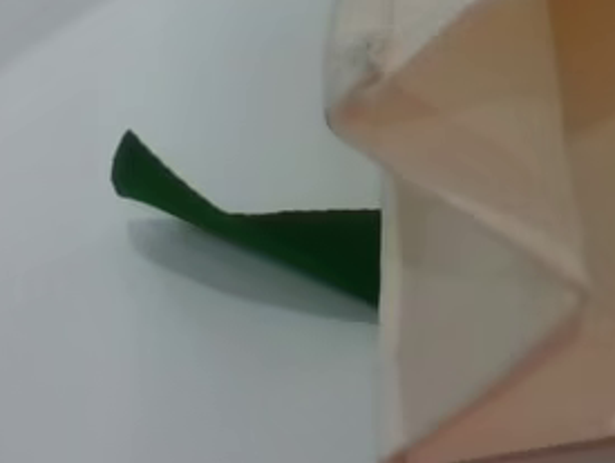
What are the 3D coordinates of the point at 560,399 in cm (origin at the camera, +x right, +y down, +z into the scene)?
(5.3, 3.6, 28.5)

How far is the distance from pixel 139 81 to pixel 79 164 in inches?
1.55

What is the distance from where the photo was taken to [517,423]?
285 millimetres

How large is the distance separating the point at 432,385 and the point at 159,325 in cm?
8.4

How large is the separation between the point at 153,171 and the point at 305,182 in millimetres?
42

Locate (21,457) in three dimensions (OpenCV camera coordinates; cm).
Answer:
(-6.7, 5.3, 32.8)

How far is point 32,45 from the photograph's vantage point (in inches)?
18.03

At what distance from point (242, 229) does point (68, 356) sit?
5.4 centimetres

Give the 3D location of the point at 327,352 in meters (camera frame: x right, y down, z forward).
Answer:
(0.005, 0.029, 0.329)

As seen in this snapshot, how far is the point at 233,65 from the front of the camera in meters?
0.42

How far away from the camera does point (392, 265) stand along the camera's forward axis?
0.32m

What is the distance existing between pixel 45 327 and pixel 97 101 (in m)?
0.10

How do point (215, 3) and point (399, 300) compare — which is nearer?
point (399, 300)

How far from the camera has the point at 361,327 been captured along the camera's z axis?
33.3cm

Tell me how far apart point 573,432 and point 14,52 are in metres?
0.26

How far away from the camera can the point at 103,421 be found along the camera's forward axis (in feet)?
1.08

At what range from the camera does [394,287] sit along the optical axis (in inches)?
12.41

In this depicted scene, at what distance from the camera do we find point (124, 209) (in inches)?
15.14

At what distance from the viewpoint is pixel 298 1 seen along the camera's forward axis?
0.44 m
